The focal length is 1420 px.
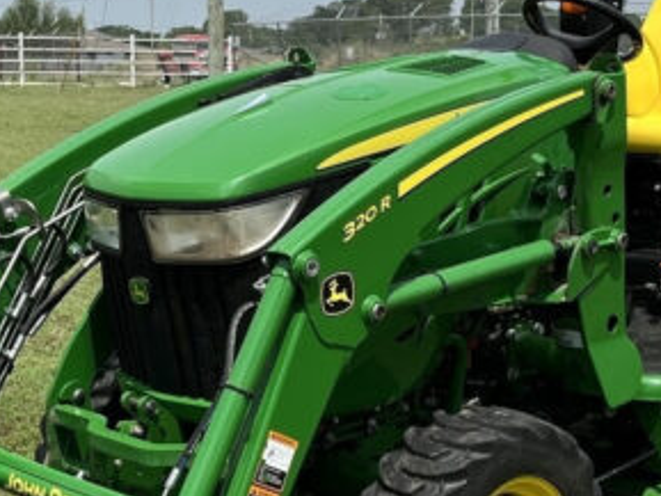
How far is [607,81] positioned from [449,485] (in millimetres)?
1198

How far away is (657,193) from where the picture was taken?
180 inches

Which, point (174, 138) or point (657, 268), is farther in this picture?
point (657, 268)

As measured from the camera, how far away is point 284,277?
2907mm

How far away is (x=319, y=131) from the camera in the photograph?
335 centimetres

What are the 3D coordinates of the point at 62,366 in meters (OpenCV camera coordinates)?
(-0.73, 0.32, 3.83)

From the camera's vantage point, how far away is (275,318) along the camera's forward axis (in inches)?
114

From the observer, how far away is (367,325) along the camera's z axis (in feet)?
10.1

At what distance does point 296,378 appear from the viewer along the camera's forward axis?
2.93m

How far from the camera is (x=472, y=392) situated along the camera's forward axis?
154 inches

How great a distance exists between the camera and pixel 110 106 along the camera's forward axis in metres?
26.4

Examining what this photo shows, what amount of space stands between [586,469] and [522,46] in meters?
1.33

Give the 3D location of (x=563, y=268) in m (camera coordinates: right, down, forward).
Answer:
(0.59, 0.05, 3.58)

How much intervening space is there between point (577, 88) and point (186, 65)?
33884 mm

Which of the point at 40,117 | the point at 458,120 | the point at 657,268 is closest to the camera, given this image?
the point at 458,120

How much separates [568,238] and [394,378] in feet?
1.88

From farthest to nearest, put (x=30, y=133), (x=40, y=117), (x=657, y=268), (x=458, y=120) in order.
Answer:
1. (x=40, y=117)
2. (x=30, y=133)
3. (x=657, y=268)
4. (x=458, y=120)

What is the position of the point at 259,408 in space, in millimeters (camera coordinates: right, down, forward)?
(-146, 329, 2906)

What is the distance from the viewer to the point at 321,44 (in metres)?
29.0

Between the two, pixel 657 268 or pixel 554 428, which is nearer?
pixel 554 428

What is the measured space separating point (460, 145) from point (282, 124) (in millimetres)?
445

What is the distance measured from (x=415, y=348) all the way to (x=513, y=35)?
1.19m

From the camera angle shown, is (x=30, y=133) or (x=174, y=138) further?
(x=30, y=133)
